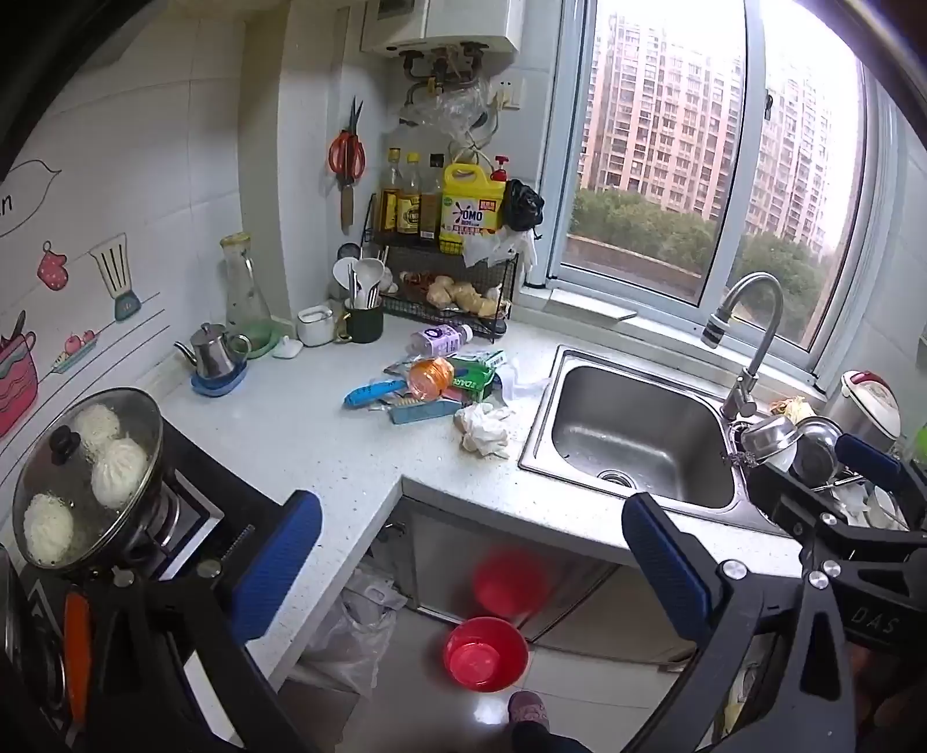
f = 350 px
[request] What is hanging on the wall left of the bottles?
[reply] orange-handled scissors
[request] Determine the physical width of the orange wrapper near 430,376. A rough figure will do.
[reply] 7 centimetres
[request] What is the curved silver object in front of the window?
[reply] It is a kitchen faucet.
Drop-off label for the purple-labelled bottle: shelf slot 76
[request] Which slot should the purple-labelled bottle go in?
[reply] The purple-labelled bottle should go in shelf slot 76.
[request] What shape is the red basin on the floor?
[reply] round
[request] Which one is closer to the lens, the white counter near 302,424 or the steel sink near 638,441, in this image?
[reply] the white counter
